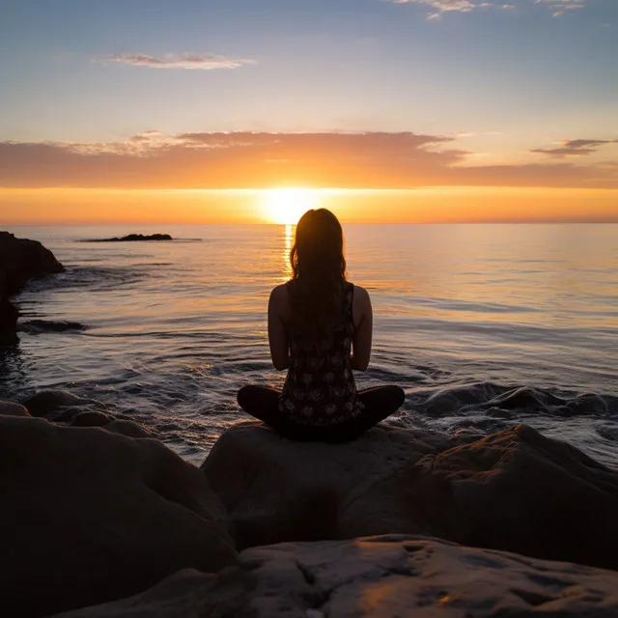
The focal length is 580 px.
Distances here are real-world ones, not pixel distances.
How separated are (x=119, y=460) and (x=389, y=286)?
23213mm

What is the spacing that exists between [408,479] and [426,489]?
19 cm

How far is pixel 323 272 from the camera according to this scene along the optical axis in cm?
465

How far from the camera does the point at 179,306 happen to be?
18.9 metres

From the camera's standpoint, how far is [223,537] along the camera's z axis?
3287 millimetres

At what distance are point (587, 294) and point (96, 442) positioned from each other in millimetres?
22234

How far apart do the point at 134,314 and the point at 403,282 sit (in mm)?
14044

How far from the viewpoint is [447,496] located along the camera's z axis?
3994 millimetres

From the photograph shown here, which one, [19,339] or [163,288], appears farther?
[163,288]

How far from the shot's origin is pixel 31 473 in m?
2.97

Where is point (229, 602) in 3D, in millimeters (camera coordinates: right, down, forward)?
(-299, 1099, 2184)

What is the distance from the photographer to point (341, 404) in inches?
193

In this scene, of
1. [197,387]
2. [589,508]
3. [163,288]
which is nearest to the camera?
[589,508]

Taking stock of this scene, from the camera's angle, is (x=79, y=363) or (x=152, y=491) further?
(x=79, y=363)

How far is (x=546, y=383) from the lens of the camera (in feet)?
32.2

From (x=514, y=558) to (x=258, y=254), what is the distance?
51.6 m

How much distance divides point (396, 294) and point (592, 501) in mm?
19066

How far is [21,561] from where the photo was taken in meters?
2.61

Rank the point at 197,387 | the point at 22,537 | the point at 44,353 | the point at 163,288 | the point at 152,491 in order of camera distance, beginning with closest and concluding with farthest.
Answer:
1. the point at 22,537
2. the point at 152,491
3. the point at 197,387
4. the point at 44,353
5. the point at 163,288

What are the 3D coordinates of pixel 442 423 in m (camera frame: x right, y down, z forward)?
(1.75, 1.50, 7.62)

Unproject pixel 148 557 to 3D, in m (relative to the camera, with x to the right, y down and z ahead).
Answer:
(-0.78, 1.21, 2.84)

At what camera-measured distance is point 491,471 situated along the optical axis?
401cm
